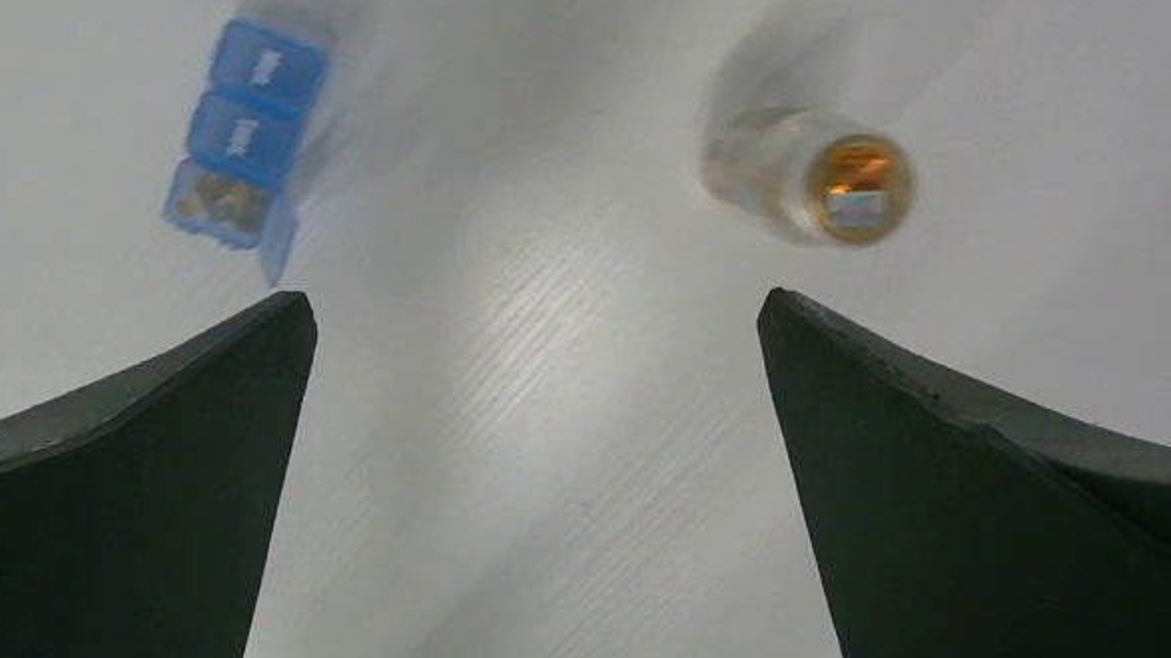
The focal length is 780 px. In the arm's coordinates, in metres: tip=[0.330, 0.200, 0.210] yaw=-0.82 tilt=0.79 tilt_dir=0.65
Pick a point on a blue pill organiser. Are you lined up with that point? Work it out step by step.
Blue pill organiser: pixel (228, 192)
Going straight down, the gripper lands at: (500, 214)
Error right in the image: about -0.108 m
Error up in the image: about 0.013 m
Image right, in the arm's axes = (cos(yaw), sin(yaw)) = (cos(-0.82), sin(-0.82)) = (0.682, -0.731)
Image up, in the arm's axes = (-sin(yaw), cos(yaw)) = (0.731, 0.682)
Move = error right * image right + error up * image up = -0.108 * (0.682, -0.731) + 0.013 * (0.731, 0.682) = (-0.064, 0.088) m
Goal = tip + move = (0.330, 0.200) + (-0.064, 0.088) = (0.266, 0.288) m
Length of the move = sqrt((-0.064)^2 + 0.088^2) = 0.109 m
Lined up (within 0.02 m)? 0.109 >= 0.02, so no
